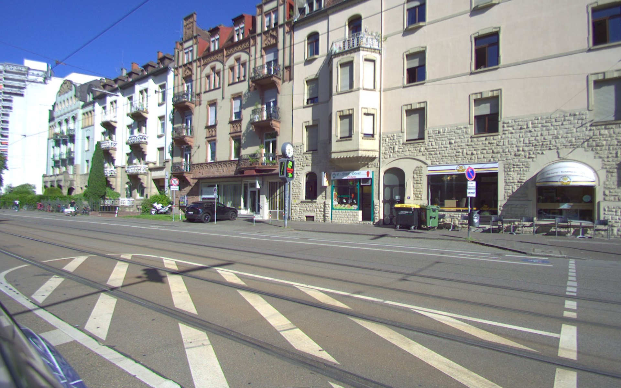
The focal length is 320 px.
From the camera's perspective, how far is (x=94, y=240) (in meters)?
12.5

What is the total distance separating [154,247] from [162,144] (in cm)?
2864

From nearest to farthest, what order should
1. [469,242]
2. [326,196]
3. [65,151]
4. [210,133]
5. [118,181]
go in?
[469,242], [326,196], [210,133], [118,181], [65,151]

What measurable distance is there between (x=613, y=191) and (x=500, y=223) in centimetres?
459

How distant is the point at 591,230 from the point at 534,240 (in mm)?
3705

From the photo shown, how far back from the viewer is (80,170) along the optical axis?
49.2 m

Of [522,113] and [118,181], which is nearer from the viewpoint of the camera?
[522,113]

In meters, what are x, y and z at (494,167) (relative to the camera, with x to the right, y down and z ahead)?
(9.93, -1.31, 16.95)

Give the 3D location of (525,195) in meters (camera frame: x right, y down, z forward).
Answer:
(11.02, 0.11, 16.17)

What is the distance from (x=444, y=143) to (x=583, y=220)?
724 centimetres

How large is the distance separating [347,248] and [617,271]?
7.15 meters

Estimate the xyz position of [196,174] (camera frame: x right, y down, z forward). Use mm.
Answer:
(-10836, -1799, 32049)

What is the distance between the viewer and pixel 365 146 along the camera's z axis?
2052 cm

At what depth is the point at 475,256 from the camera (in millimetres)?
10110

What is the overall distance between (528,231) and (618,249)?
4722 millimetres

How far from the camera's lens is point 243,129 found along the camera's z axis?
28234 mm

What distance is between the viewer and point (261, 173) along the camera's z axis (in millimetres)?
26809

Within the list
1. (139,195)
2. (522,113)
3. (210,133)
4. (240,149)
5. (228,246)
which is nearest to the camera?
(228,246)

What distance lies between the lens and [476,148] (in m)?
17.5

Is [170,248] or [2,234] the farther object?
[2,234]

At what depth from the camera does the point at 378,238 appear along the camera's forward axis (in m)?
15.5

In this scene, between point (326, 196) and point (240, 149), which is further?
point (240, 149)

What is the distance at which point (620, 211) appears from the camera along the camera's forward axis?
14090 mm
